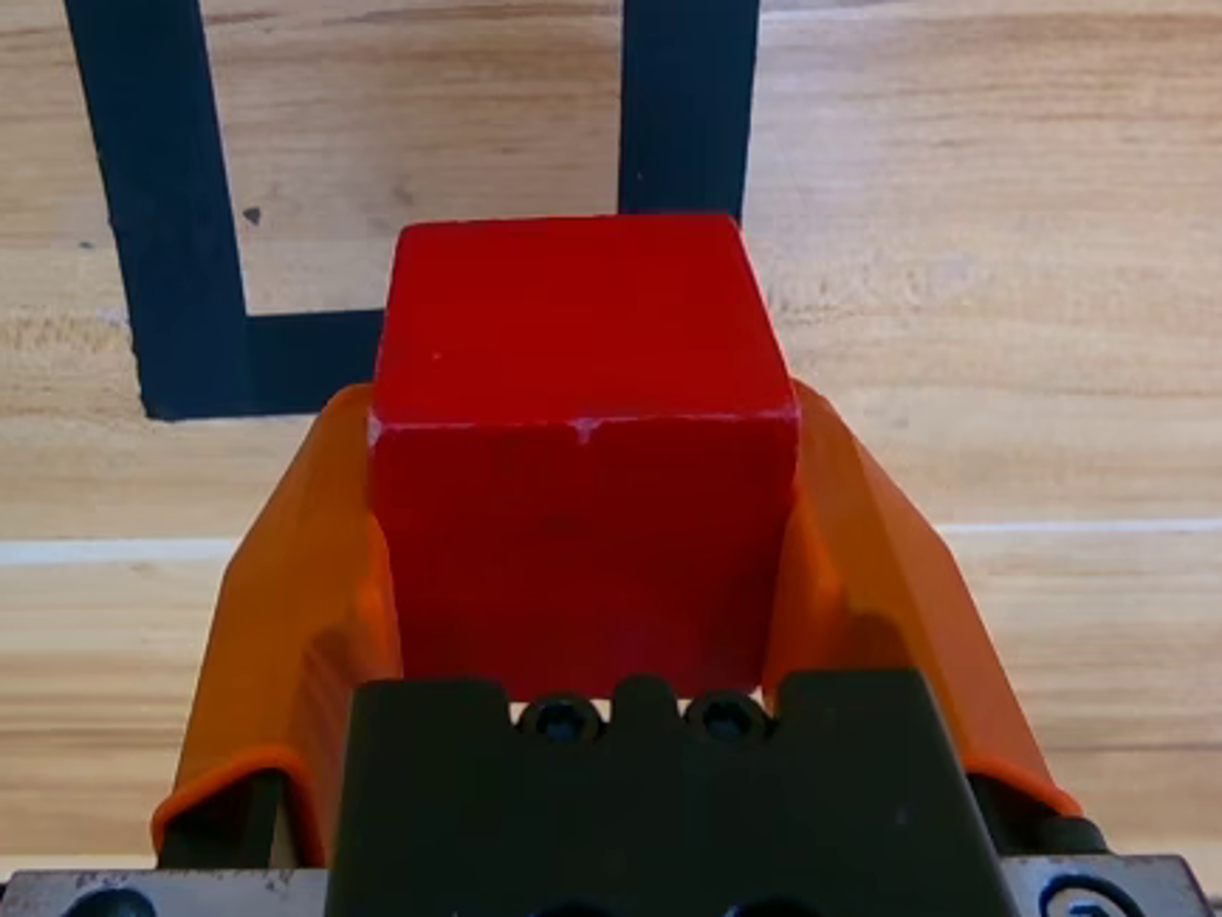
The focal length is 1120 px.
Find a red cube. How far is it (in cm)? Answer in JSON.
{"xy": [579, 407], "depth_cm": 10.5}
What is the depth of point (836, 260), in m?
0.182
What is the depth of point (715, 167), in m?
0.174
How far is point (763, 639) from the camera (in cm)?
11.9
